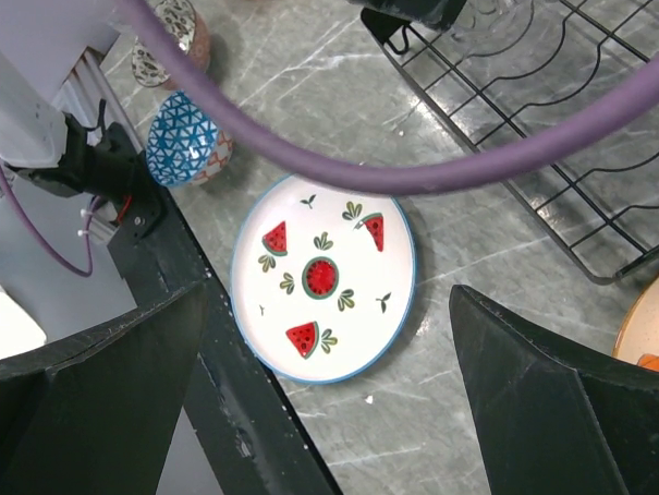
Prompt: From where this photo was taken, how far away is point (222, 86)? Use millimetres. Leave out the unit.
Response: 541

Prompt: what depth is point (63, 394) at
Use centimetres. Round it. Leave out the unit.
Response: 8

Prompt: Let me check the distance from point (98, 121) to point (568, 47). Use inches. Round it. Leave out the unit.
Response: 25

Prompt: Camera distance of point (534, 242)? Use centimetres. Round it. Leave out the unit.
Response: 33

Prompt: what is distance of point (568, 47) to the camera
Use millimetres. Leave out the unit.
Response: 335

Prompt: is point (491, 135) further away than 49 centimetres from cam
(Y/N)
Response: N

